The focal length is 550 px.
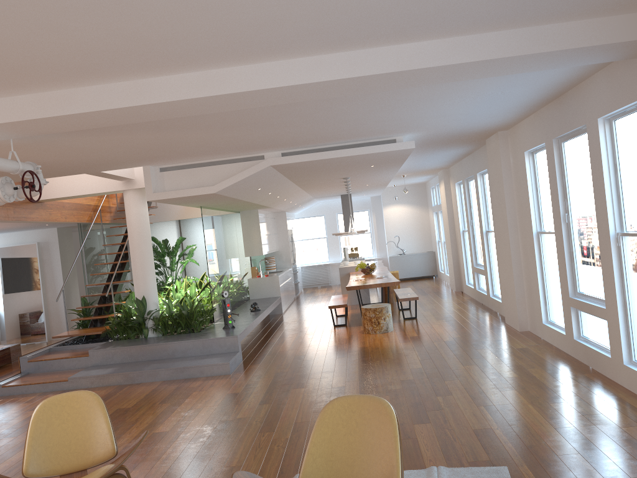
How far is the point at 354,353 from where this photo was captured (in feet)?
23.8

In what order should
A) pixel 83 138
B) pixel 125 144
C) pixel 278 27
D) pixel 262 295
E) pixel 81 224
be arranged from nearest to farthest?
pixel 278 27 < pixel 83 138 < pixel 125 144 < pixel 81 224 < pixel 262 295

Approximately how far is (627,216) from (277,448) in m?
3.45

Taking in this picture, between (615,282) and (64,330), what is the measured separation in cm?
1058

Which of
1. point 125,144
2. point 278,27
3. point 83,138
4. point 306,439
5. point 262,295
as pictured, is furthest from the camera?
point 262,295

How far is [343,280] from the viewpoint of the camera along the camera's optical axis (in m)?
11.9

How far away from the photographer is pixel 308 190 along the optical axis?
1154 cm

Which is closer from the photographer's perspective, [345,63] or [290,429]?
[345,63]

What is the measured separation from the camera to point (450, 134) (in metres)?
7.20

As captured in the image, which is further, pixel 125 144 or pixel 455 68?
pixel 125 144

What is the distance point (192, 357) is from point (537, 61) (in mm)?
5580

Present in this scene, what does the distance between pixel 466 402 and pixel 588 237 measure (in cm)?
204

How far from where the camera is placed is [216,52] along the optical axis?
11.1 feet

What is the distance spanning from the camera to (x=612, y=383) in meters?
4.91

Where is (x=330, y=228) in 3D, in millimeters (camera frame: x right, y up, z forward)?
(350, 312, 16774)

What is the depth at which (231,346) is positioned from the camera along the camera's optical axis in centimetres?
745

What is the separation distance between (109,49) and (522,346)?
18.2 ft

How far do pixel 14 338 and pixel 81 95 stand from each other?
31.4 feet

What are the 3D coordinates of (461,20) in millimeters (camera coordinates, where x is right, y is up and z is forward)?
(861, 1312, 3311)

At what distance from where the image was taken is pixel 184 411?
18.2 ft

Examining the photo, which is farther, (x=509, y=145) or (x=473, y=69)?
(x=509, y=145)

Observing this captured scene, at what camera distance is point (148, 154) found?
6.13 meters

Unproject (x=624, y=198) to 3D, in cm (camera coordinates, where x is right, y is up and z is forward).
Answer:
(259, 34, 466)
